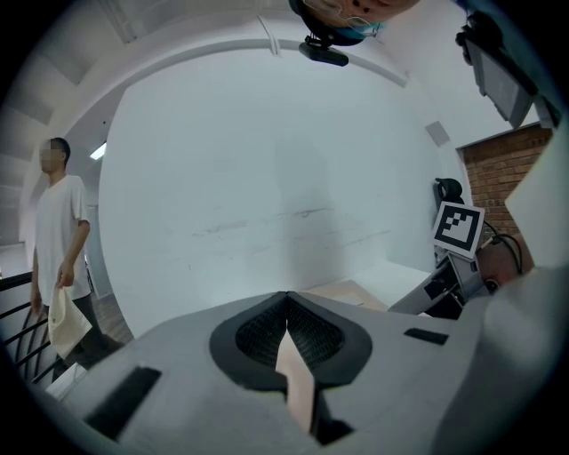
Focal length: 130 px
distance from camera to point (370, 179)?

52.6 cm.

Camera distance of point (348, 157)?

50.6 cm.

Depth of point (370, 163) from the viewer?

52.8 cm.

